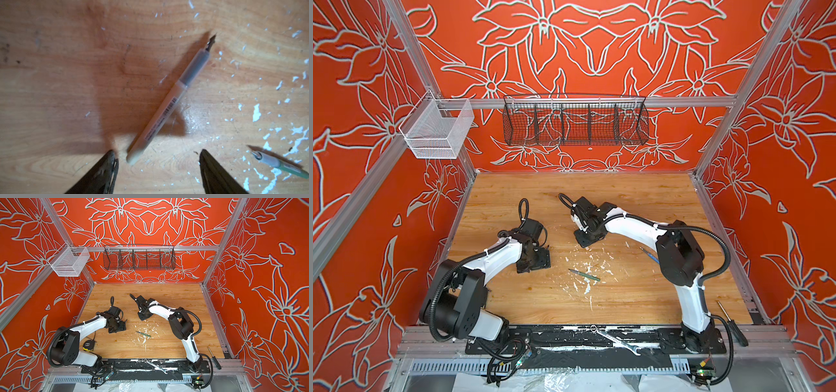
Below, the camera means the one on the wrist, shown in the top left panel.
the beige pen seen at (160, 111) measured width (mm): 10
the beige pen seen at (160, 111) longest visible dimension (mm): 129
